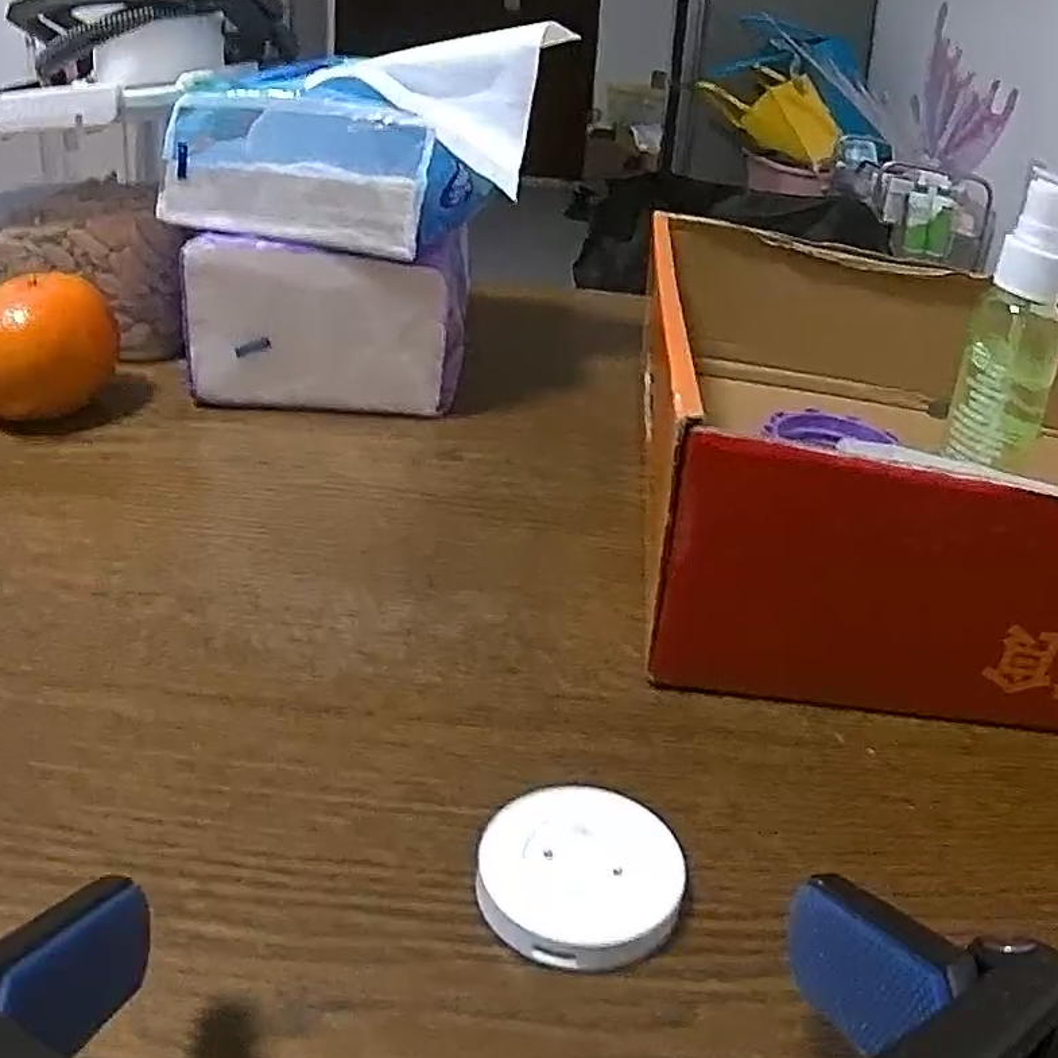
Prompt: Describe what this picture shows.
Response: A gripper's two blue-padded fingers reach over a wooden table holding a white round disc, an open red box with a spray bottle in it, two stacked tissue packs, an orange fruit and a clear container.

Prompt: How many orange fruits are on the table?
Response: One

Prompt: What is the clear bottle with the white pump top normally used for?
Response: Spraying liquid

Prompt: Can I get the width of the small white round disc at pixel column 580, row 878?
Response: 0.042 m

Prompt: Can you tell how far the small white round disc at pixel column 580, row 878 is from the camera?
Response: 0.189 m

